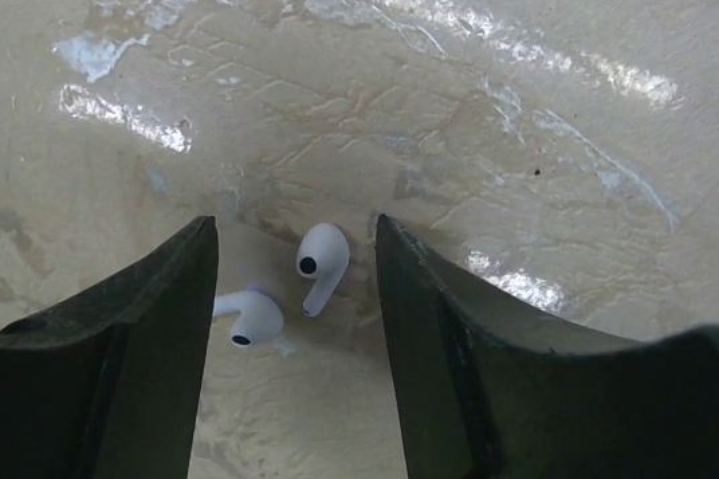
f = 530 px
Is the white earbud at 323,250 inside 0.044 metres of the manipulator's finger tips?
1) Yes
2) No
1)
